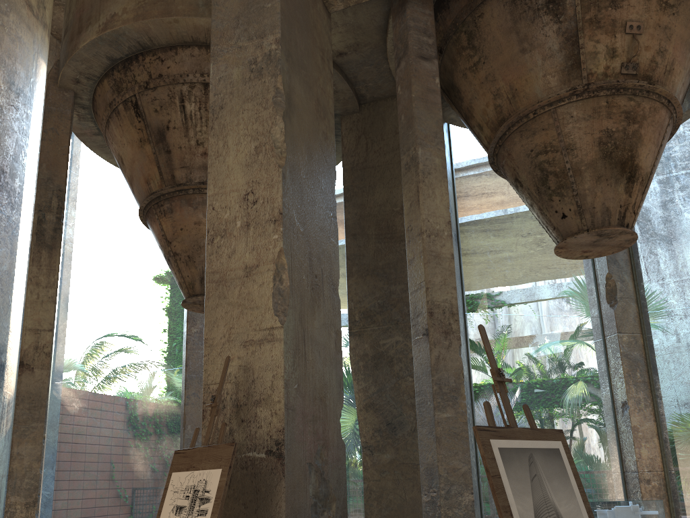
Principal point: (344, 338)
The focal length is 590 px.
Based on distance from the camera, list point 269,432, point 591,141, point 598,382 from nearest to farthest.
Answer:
point 269,432, point 591,141, point 598,382

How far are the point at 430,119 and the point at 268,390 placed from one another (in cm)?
325

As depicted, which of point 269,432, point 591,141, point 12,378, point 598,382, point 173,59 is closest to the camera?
point 269,432

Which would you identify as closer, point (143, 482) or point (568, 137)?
point (568, 137)

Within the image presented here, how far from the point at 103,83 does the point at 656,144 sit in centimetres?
646

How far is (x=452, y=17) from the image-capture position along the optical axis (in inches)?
249

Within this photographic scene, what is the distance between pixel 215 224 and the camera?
4338mm

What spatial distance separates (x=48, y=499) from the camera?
31.3m

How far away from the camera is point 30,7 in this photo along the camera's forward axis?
1081 centimetres

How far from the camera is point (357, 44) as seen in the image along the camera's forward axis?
7.17m

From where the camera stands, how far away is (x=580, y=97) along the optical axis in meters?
5.72

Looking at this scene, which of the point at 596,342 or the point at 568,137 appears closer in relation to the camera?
the point at 568,137

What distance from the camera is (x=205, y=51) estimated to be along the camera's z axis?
6954 mm

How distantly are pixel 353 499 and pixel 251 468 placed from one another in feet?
105

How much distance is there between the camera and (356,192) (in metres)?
8.04

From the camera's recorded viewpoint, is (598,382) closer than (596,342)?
No

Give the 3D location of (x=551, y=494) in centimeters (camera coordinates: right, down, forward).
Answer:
(100, 75, 286)

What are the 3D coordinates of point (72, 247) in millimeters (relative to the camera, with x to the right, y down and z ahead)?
(-16457, -5547, 35755)

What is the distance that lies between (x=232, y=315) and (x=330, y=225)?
139 cm

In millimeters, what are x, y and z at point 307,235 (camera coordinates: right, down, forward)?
(-286, -791, 4536)

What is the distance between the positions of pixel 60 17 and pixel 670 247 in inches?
1677

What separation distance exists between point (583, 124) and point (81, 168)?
77.3 ft

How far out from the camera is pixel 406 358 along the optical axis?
24.1ft
